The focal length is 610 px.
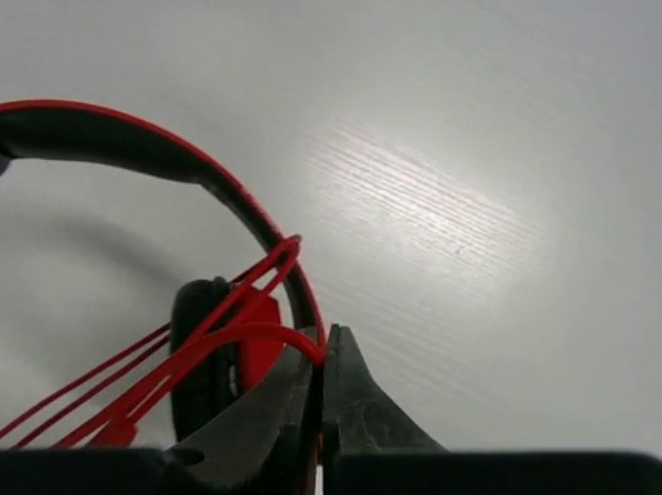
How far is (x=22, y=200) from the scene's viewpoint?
13.47 inches

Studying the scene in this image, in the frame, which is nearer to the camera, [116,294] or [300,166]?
[116,294]

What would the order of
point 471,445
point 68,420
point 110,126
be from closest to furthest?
point 110,126
point 68,420
point 471,445

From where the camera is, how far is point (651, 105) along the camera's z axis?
412 mm

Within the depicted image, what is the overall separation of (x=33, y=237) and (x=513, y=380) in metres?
0.295

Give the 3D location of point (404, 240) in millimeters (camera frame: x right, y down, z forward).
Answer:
(45, -4, 374)

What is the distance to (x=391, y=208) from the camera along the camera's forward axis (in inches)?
14.78

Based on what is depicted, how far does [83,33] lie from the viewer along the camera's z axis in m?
0.358

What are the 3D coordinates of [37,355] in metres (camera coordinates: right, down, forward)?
(-0.161, 0.060, 0.335)

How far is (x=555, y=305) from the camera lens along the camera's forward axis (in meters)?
0.385

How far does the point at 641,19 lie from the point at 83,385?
431 millimetres

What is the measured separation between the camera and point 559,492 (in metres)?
0.031

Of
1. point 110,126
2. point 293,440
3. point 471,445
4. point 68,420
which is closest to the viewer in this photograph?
point 293,440

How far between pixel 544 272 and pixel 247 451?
34.4cm

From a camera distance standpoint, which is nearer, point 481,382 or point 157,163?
point 157,163

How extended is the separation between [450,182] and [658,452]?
22.3 cm

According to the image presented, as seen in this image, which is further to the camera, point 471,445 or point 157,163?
point 471,445

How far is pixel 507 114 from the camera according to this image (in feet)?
1.294

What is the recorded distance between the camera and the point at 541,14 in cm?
40.6

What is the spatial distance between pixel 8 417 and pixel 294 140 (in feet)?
0.731

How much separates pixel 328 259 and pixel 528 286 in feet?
0.425

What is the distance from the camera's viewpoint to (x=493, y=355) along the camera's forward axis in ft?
1.230

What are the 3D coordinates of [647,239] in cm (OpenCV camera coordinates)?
(21.2, -0.6, 40.1)
